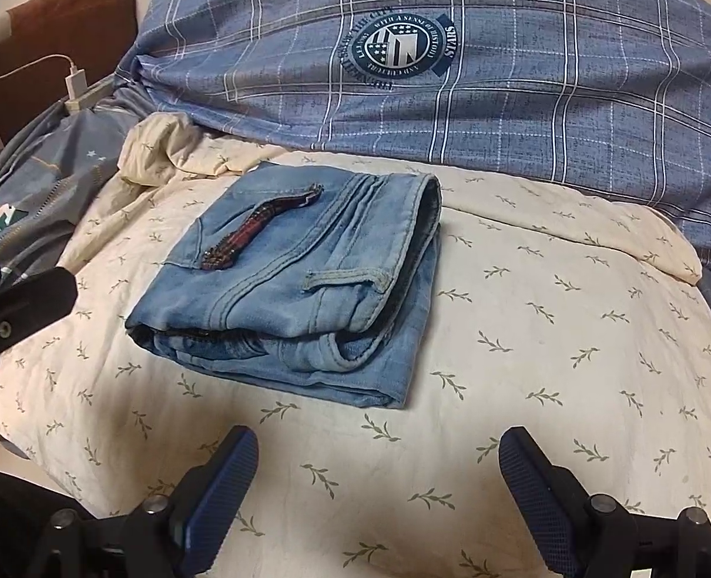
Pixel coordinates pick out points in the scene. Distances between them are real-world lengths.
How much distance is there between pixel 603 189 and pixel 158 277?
0.51 meters

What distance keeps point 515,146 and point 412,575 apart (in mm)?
463

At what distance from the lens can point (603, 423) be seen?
0.635 ft

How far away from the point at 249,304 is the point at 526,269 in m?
0.24

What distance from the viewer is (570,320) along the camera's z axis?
256 millimetres

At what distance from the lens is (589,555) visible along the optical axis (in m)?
0.05

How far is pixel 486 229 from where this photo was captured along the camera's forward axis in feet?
1.14

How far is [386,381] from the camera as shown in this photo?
0.668 ft

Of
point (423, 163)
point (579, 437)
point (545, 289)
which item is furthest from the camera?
point (423, 163)

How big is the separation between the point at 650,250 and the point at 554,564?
1.283 feet

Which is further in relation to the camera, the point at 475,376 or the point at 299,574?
the point at 475,376

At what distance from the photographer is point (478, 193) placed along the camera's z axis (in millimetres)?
389

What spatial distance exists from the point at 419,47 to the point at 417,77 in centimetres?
4.5

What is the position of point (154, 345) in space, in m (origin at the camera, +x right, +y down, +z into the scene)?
(-0.162, 0.041, 0.255)

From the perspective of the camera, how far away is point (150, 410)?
226 mm

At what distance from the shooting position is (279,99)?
0.48 metres

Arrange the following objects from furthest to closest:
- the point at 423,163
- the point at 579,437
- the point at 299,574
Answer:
1. the point at 423,163
2. the point at 579,437
3. the point at 299,574

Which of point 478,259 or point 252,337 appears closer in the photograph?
point 252,337

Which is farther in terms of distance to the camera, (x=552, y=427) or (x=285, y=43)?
(x=285, y=43)

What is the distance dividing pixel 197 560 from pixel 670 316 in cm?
39.4

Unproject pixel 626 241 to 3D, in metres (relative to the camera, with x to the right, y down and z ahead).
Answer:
(0.296, -0.062, 0.315)

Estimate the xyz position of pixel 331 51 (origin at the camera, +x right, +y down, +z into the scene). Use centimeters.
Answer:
(-3.9, -33.7, 43.0)

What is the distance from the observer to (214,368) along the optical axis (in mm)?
229
